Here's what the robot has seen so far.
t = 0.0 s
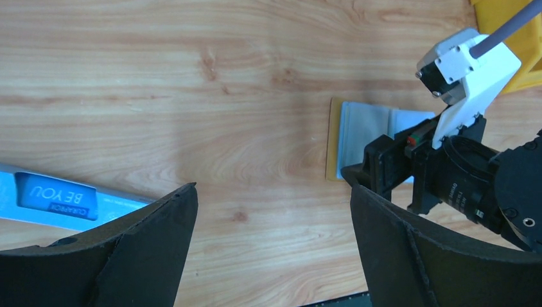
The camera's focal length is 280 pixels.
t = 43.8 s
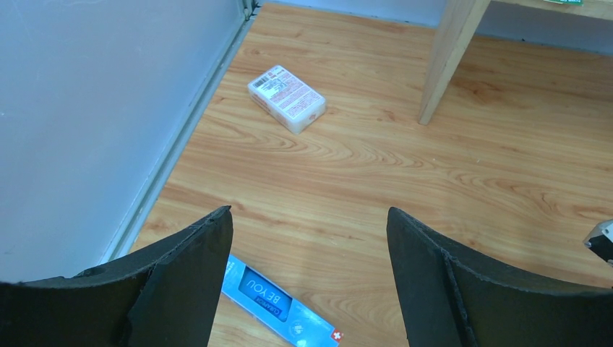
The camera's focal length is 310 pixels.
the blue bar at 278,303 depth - 13.0 inches
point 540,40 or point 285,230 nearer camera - Point 285,230
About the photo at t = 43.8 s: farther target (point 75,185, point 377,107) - Point 377,107
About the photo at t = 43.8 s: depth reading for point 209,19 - 22.0 inches
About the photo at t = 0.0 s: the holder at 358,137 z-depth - 13.4 inches
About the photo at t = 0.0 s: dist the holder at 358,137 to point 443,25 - 8.8 inches
